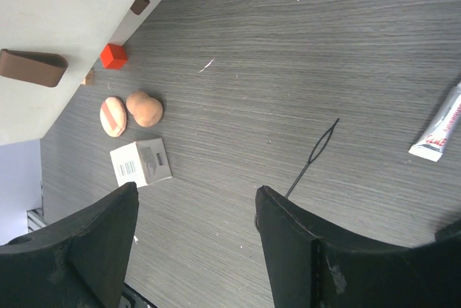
Would a student be correct in claiming the camera is closer to the brown handle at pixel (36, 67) than to the small red cube at pixel (113, 56)? -> Yes.
Counting pixel columns from the left edge, does the brown handle come after the middle column? -> No.
From the camera's view, which side of the gripper is the small red cube at pixel (113, 56) on, right or left? -> Left.
If the brown handle were perfectly sharp in this shot, would any blur on the small red cube at pixel (113, 56) come from it being behind the focus or in front of the focus? -> Behind the focus.
Pushing it toward the image centre, which direction does the brown handle go: left or right? -> Right.
